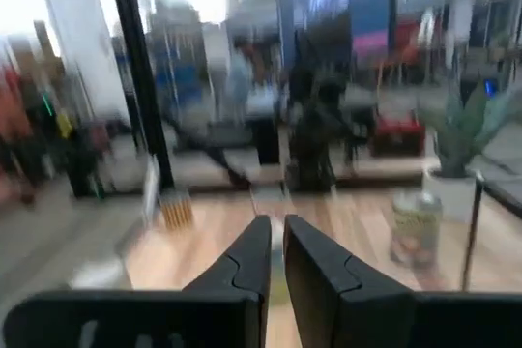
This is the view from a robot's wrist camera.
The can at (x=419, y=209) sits 17.3 in from the camera.
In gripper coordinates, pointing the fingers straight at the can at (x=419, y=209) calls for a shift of 9.1 in right and 5.6 in down.
